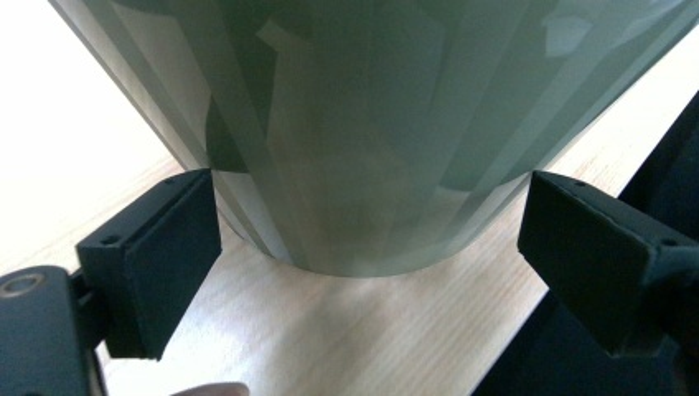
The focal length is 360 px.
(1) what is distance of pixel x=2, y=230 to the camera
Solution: 156mm.
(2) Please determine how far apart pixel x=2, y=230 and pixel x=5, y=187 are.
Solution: 25mm.
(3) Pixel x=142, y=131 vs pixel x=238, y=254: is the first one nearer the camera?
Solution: No.
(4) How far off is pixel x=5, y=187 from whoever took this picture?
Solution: 169mm.
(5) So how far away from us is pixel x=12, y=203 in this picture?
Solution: 165mm.
